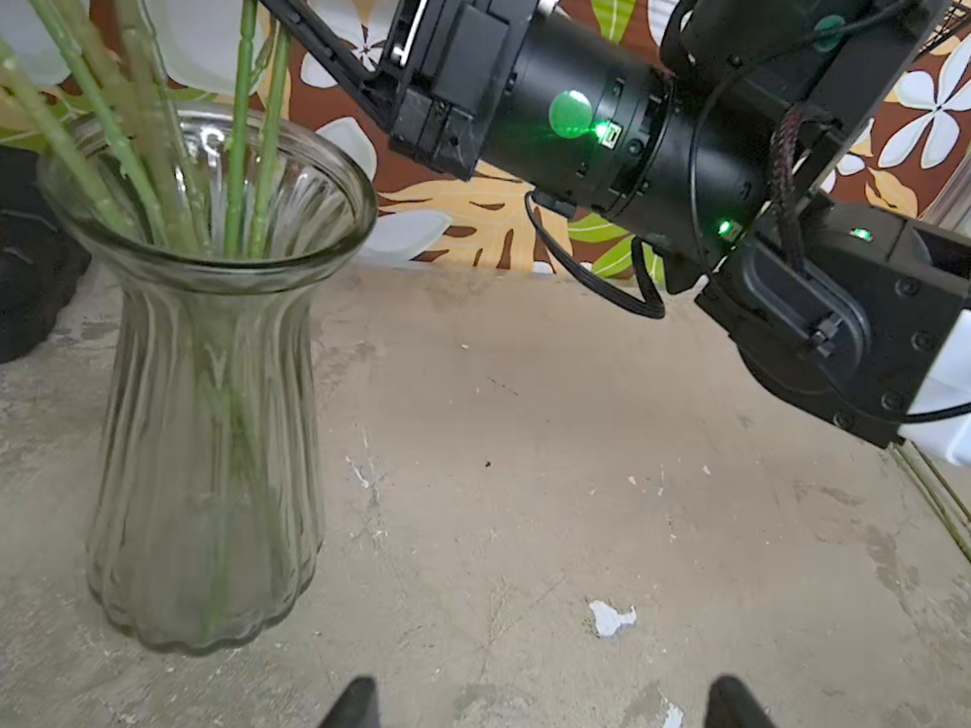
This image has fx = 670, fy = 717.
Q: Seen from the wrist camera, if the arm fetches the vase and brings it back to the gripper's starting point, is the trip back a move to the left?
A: no
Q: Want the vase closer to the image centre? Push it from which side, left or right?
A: left
